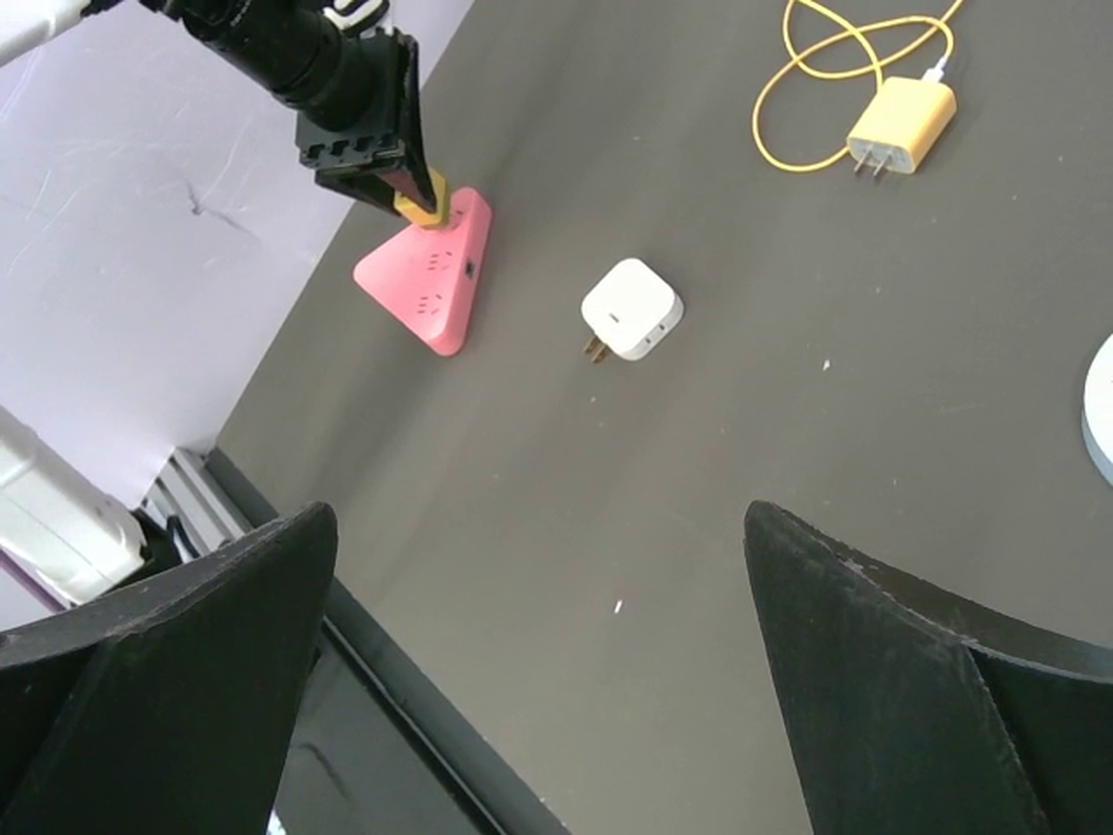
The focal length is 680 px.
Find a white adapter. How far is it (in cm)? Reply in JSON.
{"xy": [632, 308], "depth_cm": 46.4}
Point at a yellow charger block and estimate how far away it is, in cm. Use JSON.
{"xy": [910, 112], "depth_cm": 38.6}
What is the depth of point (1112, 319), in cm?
31.7
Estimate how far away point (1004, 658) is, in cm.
6.9
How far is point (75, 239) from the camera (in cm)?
67.4
